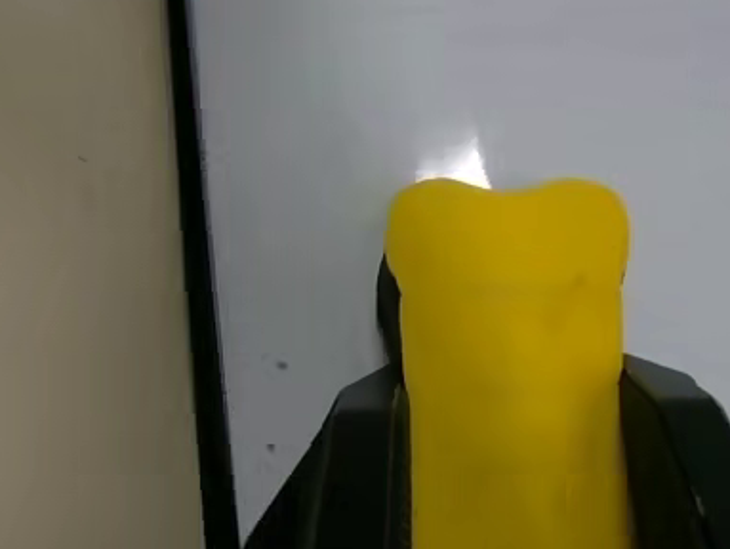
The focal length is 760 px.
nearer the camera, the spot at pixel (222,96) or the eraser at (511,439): the eraser at (511,439)
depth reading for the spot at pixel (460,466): 8.3 centimetres
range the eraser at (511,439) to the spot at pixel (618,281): 2.6 centimetres
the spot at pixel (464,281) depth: 9.2 centimetres
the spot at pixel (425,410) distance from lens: 8.7 centimetres
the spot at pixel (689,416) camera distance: 7.6 centimetres
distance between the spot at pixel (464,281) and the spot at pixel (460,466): 2.3 centimetres
